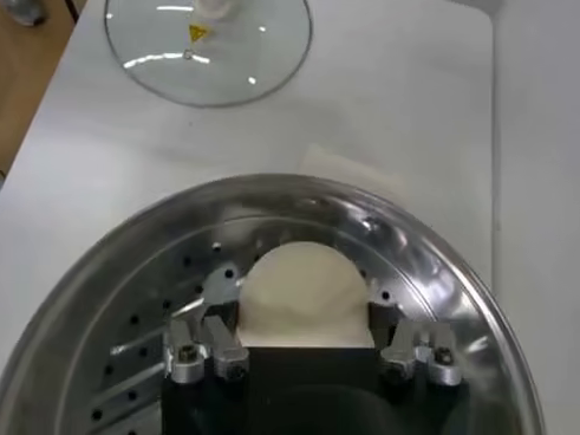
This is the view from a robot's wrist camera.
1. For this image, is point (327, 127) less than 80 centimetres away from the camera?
yes
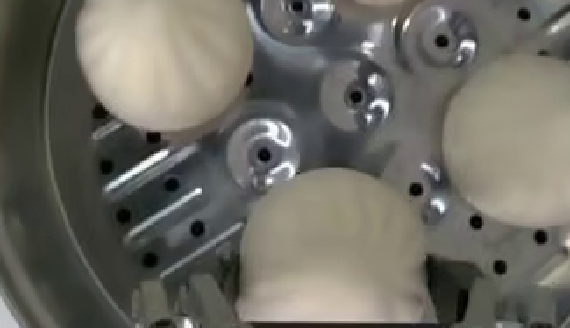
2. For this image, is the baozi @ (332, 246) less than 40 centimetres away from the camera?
yes
